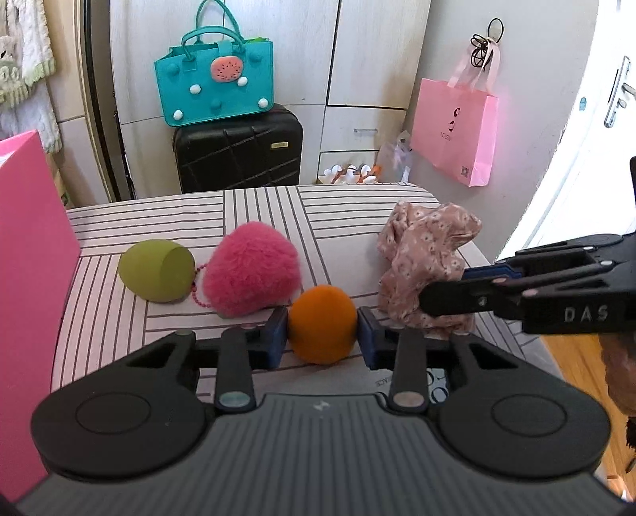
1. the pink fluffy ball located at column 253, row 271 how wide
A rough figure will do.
Roughly 6 cm.
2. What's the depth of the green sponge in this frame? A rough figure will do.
Roughly 15 cm.
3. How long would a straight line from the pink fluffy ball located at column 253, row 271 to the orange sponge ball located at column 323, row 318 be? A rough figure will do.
Roughly 5 cm.
